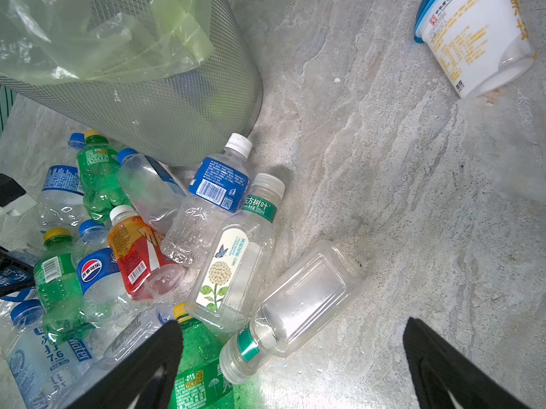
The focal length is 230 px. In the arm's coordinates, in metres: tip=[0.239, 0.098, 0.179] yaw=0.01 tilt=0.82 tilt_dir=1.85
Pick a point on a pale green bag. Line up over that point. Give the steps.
Pale green bag: pixel (153, 51)
Going straight down, the gripper lands at: (325, 305)
Error right in the image ≈ -0.116 m
Error up in the image ≈ 0.185 m
Image right, in the arm's axes = (cos(yaw), sin(yaw)) = (cos(0.01), sin(0.01)) = (1.000, 0.010)
Image up, in the arm's axes = (-sin(yaw), cos(yaw)) = (-0.010, 1.000)
Move = error right × image right + error up × image up = -0.116 × (1.000, 0.010) + 0.185 × (-0.010, 1.000) = (-0.118, 0.184) m
New position = tip + move = (0.239, 0.098) + (-0.118, 0.184) = (0.121, 0.282) m
Distance to move = √((-0.118)² + 0.184²) = 0.219 m
Lined up before moving (within 0.02 m)? 0.219 ≥ 0.02, so no
